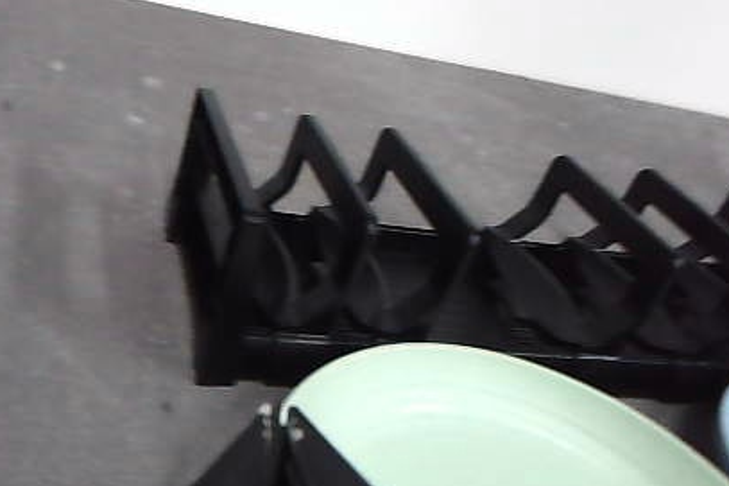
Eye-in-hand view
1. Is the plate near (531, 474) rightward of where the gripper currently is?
yes
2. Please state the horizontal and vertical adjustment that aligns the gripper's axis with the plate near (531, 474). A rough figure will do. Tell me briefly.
Shift 10 cm right and 12 cm down.
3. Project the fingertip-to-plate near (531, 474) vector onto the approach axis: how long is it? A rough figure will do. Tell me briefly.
The plate near (531, 474) is 16 cm ahead.
